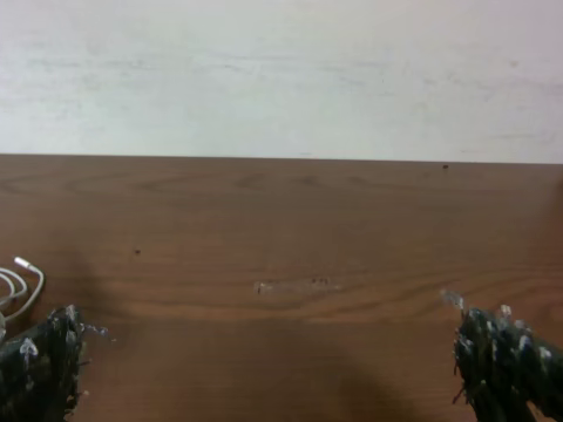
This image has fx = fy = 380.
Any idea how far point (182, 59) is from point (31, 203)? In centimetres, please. 28.0 cm.
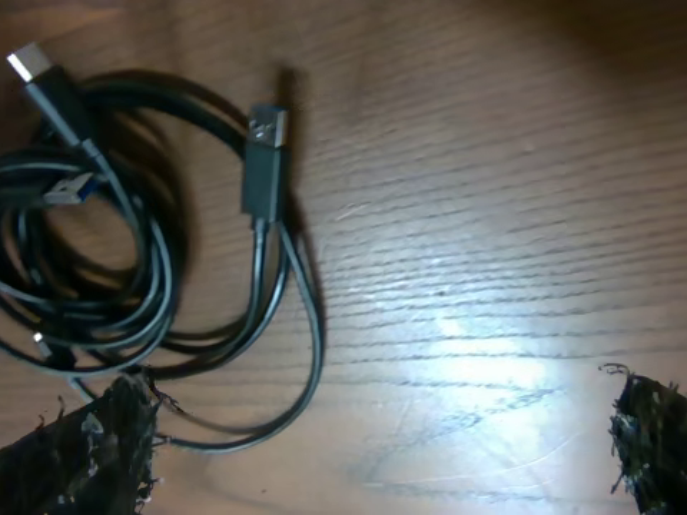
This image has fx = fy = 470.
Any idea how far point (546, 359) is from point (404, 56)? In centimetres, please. 12.8 cm.
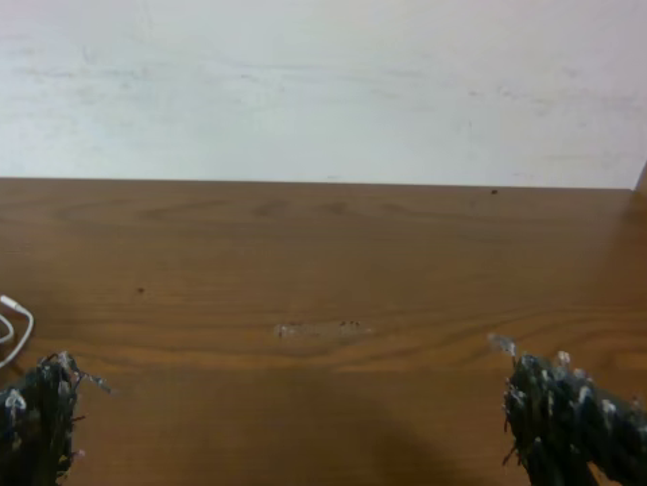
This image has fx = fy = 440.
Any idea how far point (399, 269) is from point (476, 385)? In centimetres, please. 14.9 cm.
